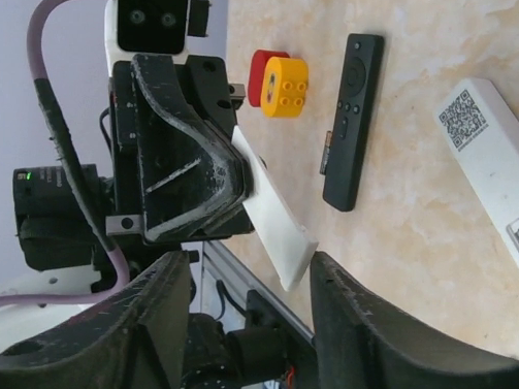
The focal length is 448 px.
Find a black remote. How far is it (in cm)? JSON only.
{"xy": [352, 118], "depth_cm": 37.7}
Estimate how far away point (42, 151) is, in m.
0.64
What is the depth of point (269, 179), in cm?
15.7
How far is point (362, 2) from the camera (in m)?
0.38
